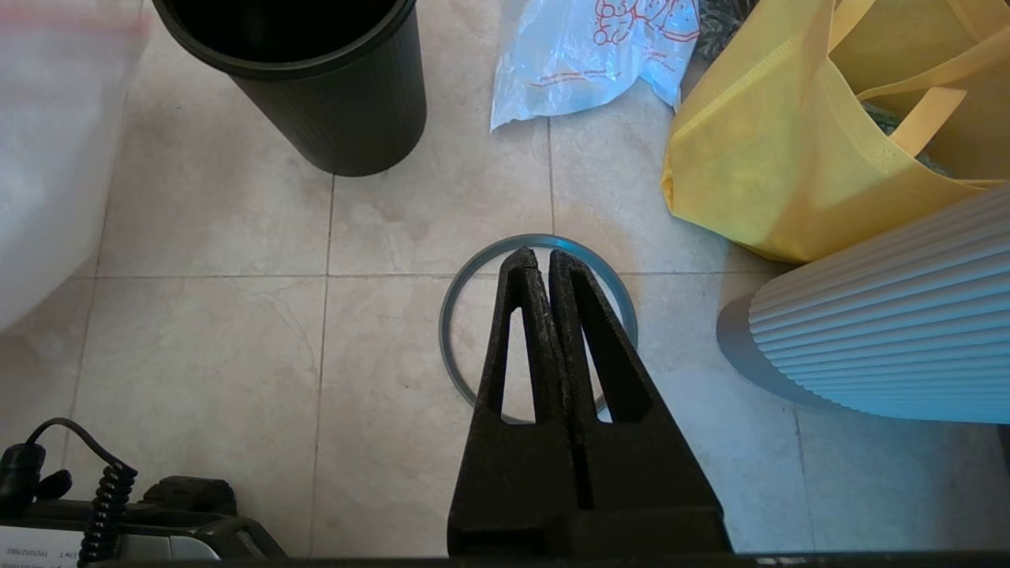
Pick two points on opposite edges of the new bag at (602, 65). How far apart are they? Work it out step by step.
Actual size ≈ 25.7 cm
Endpoints: (497, 65), (687, 65)
Apparent size = 687 - 497 = 190 px
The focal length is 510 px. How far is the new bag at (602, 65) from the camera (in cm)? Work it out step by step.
Distance from the camera = focal length · actual size / apparent size = 510 · 25.7 / 190 = 69.0 cm
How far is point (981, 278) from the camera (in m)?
0.299
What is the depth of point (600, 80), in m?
0.685
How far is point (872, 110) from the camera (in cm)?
47.4
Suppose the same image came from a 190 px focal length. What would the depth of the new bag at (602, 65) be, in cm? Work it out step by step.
Distance from the camera = focal length · actual size / apparent size = 190 · 25.7 / 190 = 25.7 cm
